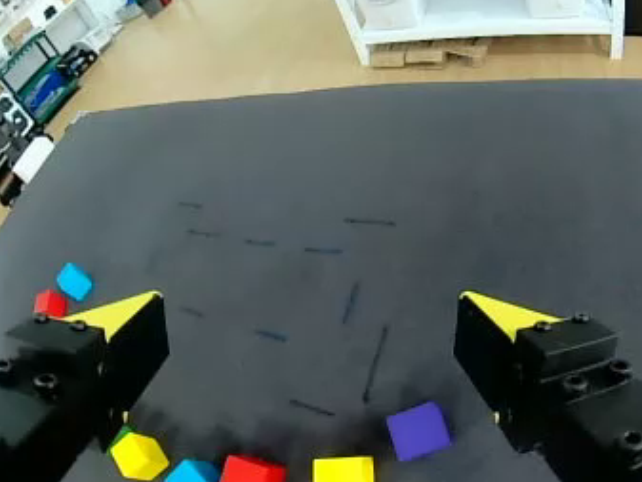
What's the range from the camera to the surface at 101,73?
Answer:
3.16m
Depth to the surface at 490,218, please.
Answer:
0.30m
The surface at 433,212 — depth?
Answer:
0.32m
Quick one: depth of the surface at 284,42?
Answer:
2.05m
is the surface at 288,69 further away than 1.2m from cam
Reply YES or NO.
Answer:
YES
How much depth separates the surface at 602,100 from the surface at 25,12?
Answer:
2.66m
